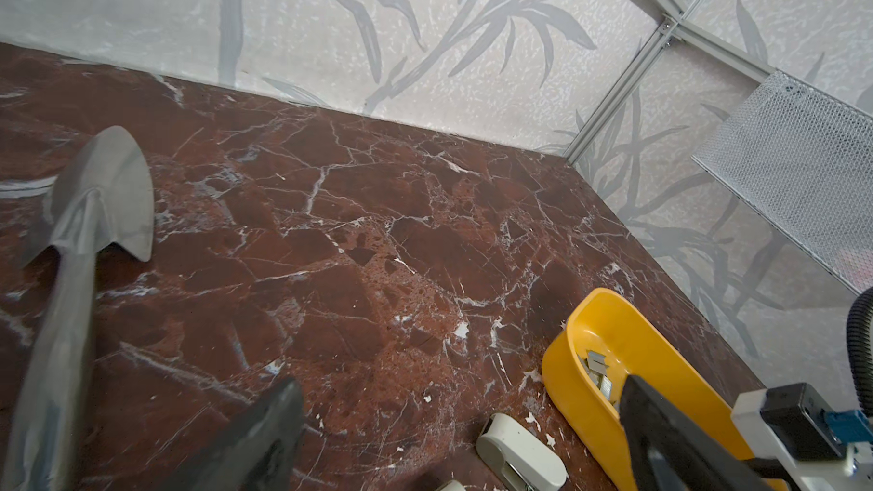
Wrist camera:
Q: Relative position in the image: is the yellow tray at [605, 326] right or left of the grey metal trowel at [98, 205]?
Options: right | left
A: right
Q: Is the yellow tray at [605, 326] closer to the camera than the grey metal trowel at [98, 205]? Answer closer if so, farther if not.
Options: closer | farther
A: farther
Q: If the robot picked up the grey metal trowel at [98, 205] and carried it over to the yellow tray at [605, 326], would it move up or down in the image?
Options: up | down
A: down
